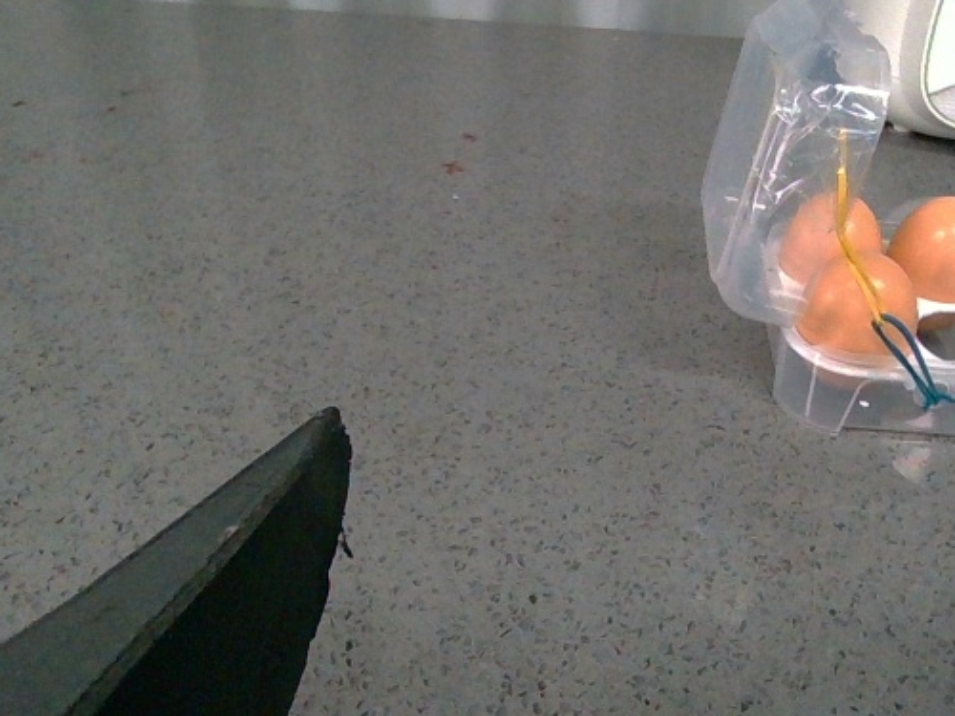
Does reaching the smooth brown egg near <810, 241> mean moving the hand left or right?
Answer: right
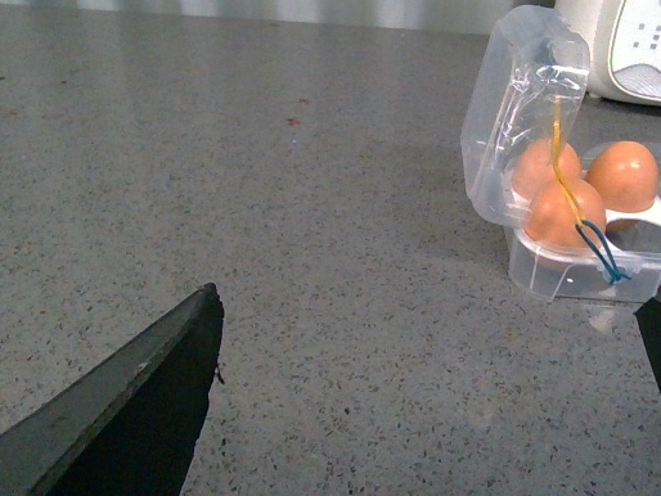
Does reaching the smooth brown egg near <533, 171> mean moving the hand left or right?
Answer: right
